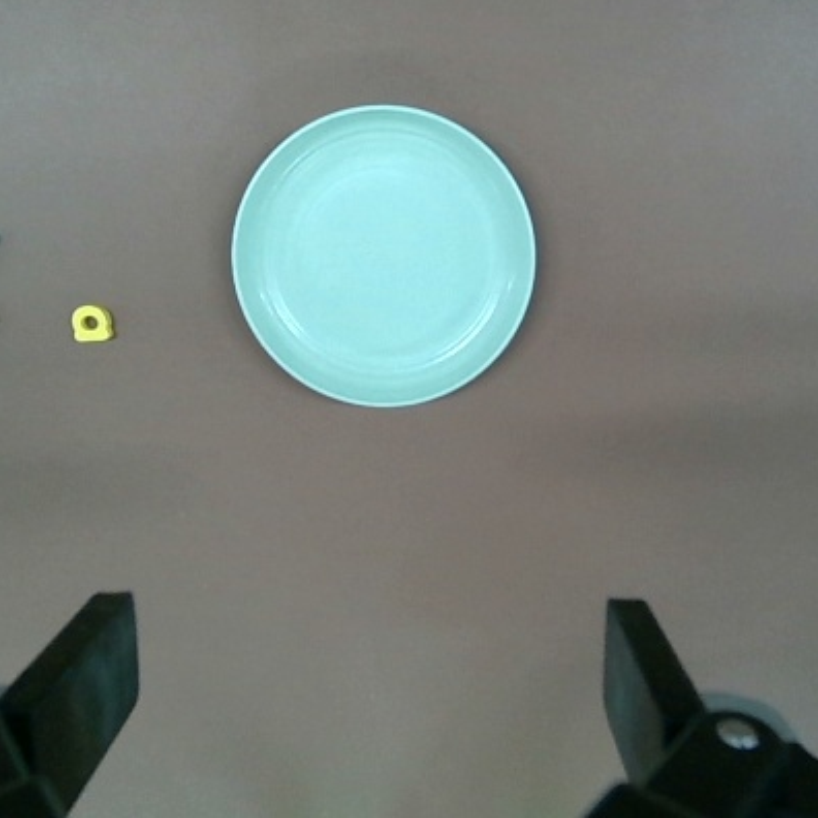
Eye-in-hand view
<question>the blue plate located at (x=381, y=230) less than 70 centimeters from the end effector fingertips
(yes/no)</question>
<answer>Yes.</answer>
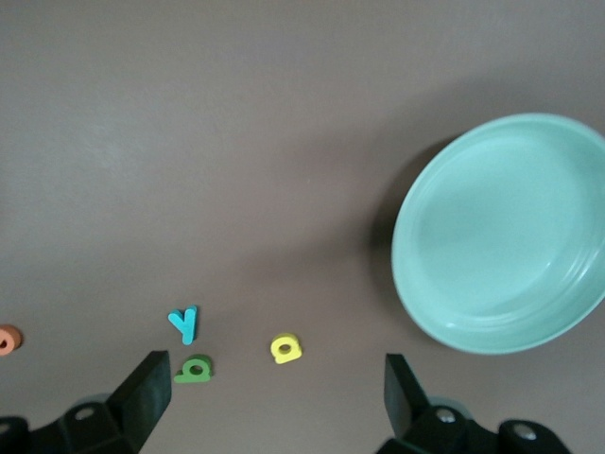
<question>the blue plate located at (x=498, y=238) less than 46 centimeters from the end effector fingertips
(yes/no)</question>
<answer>Yes.</answer>
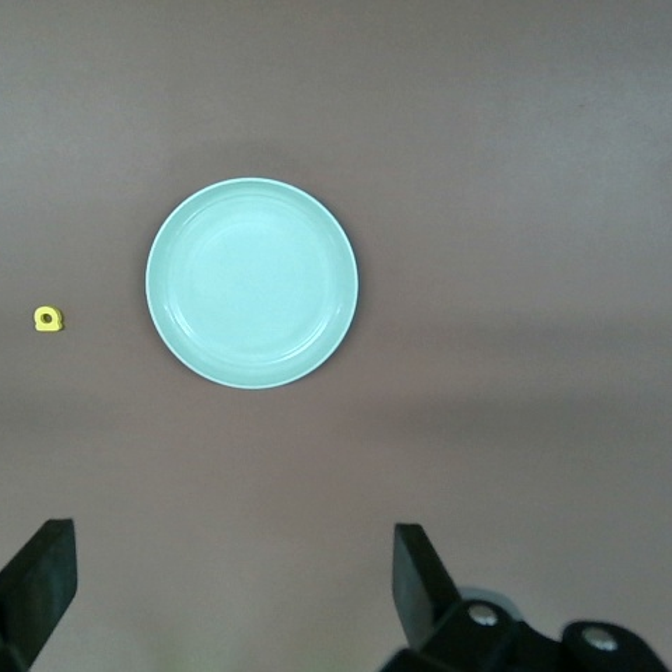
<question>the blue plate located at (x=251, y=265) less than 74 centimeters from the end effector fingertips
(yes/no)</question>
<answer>Yes.</answer>
